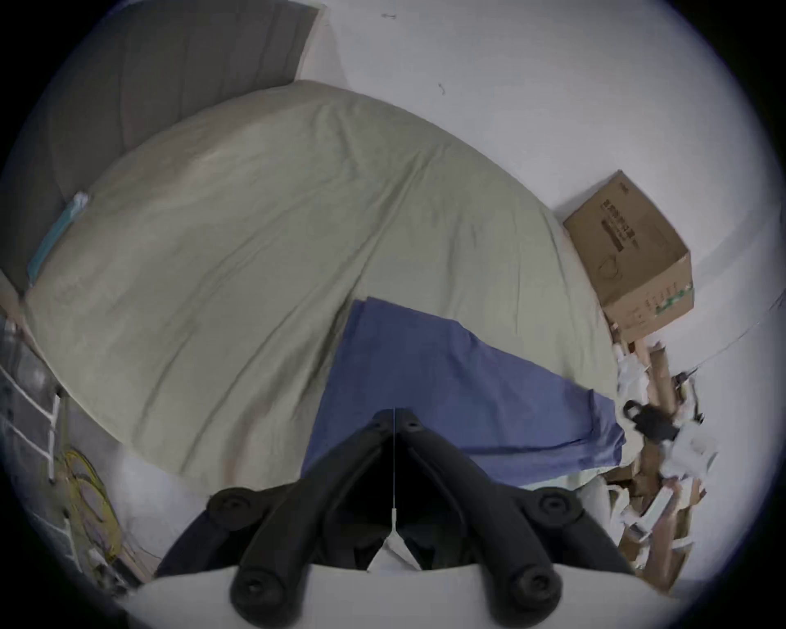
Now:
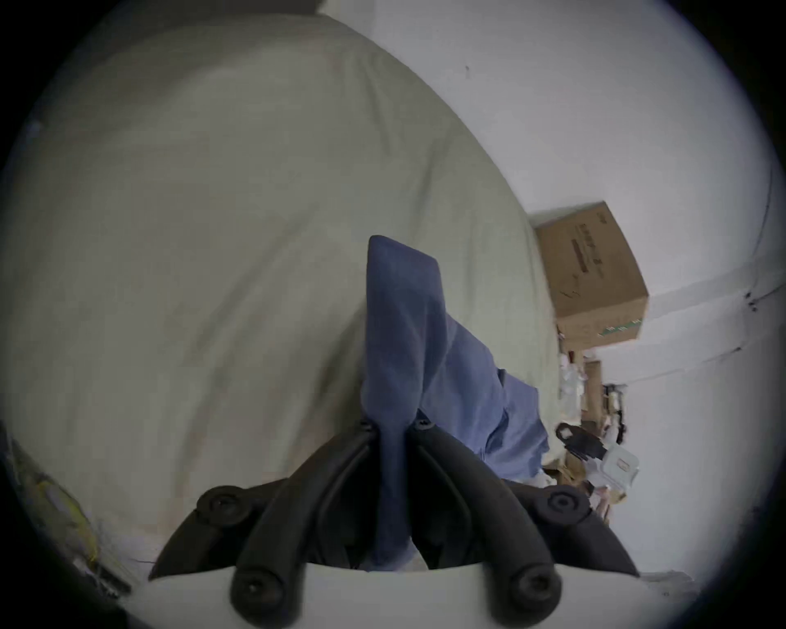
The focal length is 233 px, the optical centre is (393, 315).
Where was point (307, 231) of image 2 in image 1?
[278, 236]
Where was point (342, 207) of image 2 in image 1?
[307, 217]
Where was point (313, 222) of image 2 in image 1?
[283, 229]
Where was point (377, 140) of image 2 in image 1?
[345, 166]
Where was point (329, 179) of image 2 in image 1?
[298, 201]
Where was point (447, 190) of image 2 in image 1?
[422, 191]
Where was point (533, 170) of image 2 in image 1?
[539, 162]
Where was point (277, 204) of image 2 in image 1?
[257, 222]
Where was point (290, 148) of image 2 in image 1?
[269, 187]
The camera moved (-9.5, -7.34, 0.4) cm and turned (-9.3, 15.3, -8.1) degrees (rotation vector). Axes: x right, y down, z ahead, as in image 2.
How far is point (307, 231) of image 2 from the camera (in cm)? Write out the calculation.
Same point in image 1: (278, 236)
Lens distortion: too large to triangulate
Depth: about 16.0 cm
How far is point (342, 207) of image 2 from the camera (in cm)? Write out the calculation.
Same point in image 1: (307, 217)
Lens distortion: too large to triangulate
Depth: about 18.6 cm
